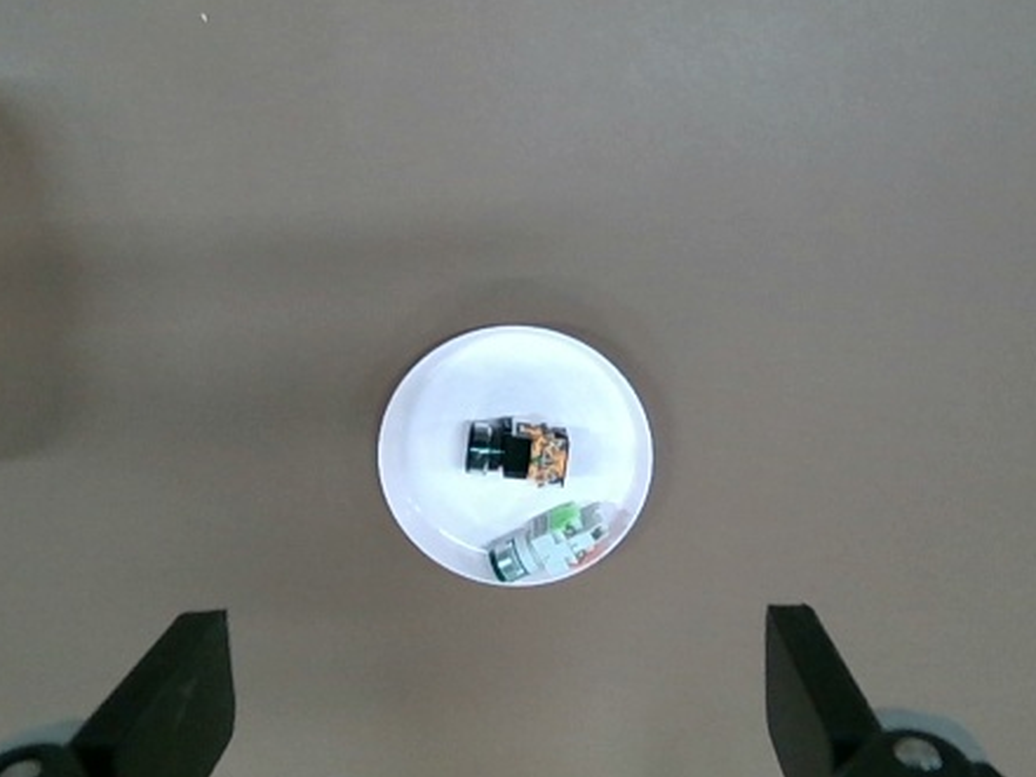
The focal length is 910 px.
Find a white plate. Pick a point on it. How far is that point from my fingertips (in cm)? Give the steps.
Where the fingertips would meet: at (498, 625), depth ≈ 16.4 cm
White plate: at (501, 372), depth ≈ 61.2 cm
Ahead = object depth - fingertip depth = 61.2 - 16.4 = 44.8 cm
Right of the fingertips ≈ -2.7 cm
Down from the fingertips ≈ -0.8 cm
Straight-line distance = sqrt(ahead^2 + right^2 + down^2) = sqrt(44.8^2 + (-2.7)^2 + (-0.8)^2) = 44.9 cm
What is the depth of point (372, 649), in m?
0.656
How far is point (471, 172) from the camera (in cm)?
59.5
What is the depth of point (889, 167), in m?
0.595
